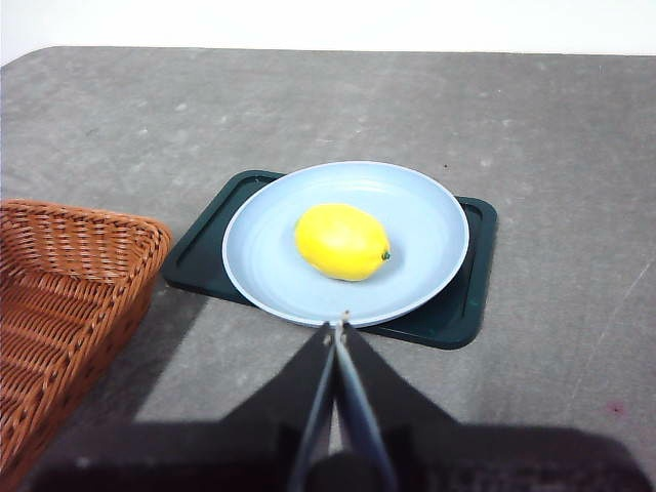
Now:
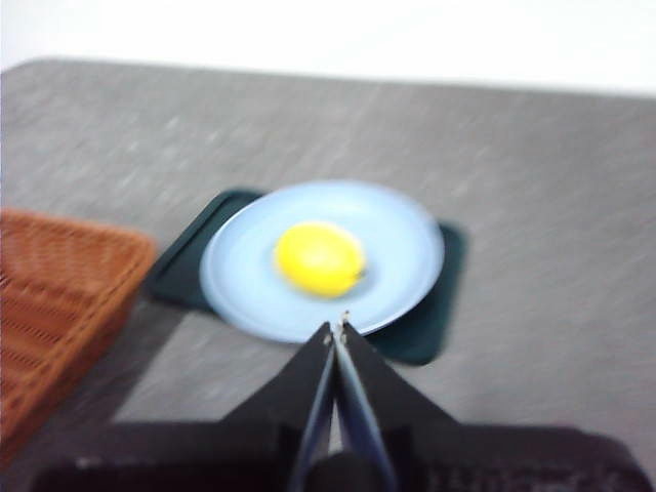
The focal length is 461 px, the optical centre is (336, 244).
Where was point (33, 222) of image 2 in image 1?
[47, 211]
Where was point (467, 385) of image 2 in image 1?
[504, 367]
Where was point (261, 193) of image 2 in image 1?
[277, 173]
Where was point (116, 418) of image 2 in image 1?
[143, 408]
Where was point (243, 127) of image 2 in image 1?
[255, 108]
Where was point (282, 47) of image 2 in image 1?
[291, 23]
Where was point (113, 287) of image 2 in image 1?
[131, 275]
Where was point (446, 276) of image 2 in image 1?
[476, 254]
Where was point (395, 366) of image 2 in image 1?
[426, 349]
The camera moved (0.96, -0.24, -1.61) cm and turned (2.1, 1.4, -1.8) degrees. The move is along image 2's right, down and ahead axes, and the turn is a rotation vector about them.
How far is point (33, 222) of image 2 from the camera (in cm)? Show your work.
In image 1: (47, 211)
Lens distortion: small
Corrected for the turn = (47, 211) rotated by (-2.1, -1.4, 1.8) degrees = (33, 218)
Disparity in y = 218 − 222 = -4 px, too small to triangulate
Estimated depth ≈ 38.8 cm
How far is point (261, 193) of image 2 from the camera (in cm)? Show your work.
In image 1: (277, 173)
Lens distortion: small
Corrected for the turn = (277, 173) rotated by (-2.1, -1.4, 1.8) degrees = (268, 188)
Disparity in x = 268 − 261 = 7 px, too small to triangulate
Estimated depth ≈ 51.2 cm
